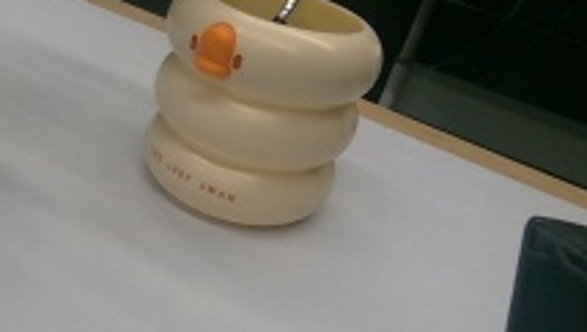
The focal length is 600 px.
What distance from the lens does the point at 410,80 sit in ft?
5.975

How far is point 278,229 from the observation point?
30.5cm

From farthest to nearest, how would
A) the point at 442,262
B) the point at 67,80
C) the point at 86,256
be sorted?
the point at 67,80 > the point at 442,262 > the point at 86,256

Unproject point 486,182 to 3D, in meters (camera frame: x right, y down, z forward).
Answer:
(0.131, 0.013, 0.444)

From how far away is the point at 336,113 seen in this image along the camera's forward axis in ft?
0.921

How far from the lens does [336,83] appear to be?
0.863 feet

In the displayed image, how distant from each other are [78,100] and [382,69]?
1536 mm

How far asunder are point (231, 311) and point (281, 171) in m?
0.071

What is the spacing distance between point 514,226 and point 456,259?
0.076m

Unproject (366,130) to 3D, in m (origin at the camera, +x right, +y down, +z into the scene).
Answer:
(0.052, -0.026, 0.465)

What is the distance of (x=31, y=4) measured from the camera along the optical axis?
1.630 ft

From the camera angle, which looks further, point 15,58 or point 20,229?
point 15,58

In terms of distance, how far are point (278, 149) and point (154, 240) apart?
0.069m

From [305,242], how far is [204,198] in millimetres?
58

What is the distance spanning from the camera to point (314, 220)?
323mm

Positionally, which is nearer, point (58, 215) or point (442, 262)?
point (58, 215)

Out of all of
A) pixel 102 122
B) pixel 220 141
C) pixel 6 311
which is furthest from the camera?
pixel 102 122

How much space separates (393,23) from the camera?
1766 millimetres

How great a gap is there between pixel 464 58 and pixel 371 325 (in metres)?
1.608

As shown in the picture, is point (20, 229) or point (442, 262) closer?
point (20, 229)

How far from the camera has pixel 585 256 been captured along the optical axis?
0.274 feet

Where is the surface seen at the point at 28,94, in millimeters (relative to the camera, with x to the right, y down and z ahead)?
(-164, -45, 352)

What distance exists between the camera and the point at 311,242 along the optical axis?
304 mm
